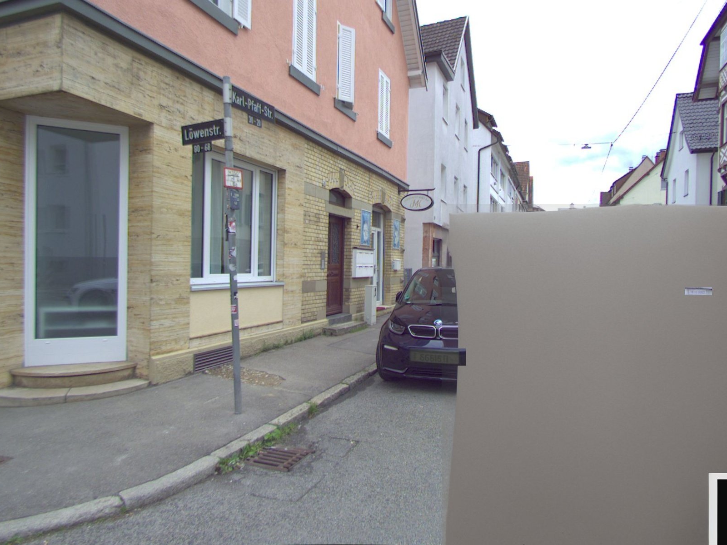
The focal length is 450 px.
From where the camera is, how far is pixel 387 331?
607 centimetres

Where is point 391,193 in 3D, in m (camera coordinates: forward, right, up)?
(13.25, 0.81, 2.23)

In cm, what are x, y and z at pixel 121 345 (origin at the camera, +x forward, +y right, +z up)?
(557, -306, -89)

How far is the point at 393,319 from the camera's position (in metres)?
6.23

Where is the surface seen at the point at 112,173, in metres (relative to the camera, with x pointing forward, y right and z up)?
(5.51, -3.16, 1.20)

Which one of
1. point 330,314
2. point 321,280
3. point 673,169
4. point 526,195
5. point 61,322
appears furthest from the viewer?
point 526,195

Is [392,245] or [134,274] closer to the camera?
[134,274]

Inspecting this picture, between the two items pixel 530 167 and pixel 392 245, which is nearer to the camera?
pixel 392 245

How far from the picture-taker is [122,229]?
5.54 m

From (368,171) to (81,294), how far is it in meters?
7.62

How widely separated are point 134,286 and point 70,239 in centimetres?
91

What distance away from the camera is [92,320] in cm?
547

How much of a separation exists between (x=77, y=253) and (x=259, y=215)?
320cm

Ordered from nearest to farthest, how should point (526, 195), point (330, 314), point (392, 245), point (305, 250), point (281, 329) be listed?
point (281, 329) < point (305, 250) < point (330, 314) < point (392, 245) < point (526, 195)

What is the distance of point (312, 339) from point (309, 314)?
1.65ft

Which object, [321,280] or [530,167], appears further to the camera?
[530,167]

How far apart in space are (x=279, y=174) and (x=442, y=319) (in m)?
4.12

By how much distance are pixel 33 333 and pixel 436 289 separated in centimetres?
593

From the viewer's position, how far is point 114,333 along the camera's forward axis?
18.2ft

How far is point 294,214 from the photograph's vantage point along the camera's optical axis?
8319 mm

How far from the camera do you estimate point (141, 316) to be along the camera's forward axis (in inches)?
216

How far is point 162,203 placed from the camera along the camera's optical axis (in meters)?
5.53

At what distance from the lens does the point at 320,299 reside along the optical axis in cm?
943
